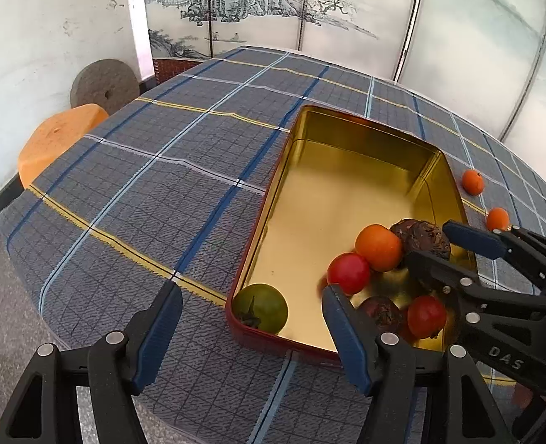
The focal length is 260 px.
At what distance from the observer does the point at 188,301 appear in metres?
0.170

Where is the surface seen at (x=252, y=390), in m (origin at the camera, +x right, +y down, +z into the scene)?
(-0.011, 0.109, 0.138)

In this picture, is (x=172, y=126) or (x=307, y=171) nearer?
(x=307, y=171)

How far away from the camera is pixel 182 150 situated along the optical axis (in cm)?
26.4

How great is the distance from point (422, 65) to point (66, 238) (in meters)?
1.028

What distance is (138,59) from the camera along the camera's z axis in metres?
1.266

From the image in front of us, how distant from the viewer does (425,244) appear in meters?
0.159

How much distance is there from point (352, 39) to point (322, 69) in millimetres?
530

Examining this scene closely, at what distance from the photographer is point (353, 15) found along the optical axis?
27.29 inches

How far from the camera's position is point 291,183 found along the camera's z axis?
0.246m

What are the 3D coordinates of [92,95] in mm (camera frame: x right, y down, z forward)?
(-978, -706, 1017)

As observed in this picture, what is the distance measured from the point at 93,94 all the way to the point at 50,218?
1319 millimetres

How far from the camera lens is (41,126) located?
55.4 cm

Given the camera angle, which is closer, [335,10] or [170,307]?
[170,307]

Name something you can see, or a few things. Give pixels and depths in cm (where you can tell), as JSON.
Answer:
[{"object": "round grey stone", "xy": [104, 81], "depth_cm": 104.8}, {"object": "painted folding screen", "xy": [291, 0]}, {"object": "orange stool", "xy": [56, 142], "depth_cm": 50.3}, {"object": "brown fruit", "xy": [421, 238], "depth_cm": 16.3}, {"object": "green fruit", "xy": [261, 305], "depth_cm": 13.8}]

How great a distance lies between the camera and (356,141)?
27.3 centimetres

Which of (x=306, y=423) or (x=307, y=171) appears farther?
(x=307, y=171)

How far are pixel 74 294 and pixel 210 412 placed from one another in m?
0.141
